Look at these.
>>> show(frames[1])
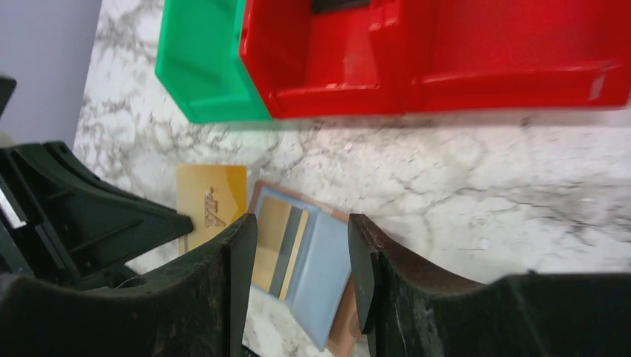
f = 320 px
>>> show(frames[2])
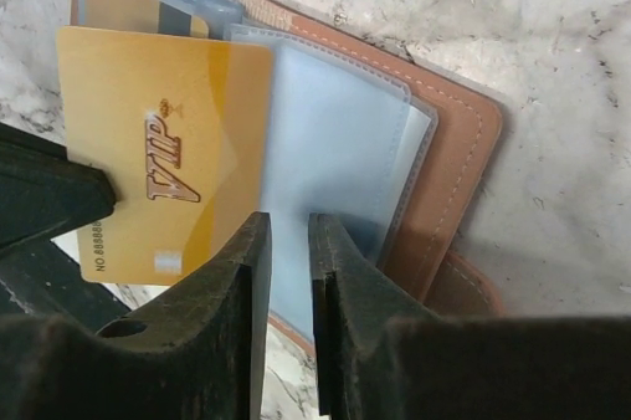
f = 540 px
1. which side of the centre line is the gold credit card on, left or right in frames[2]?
Left
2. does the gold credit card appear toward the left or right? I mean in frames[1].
Left
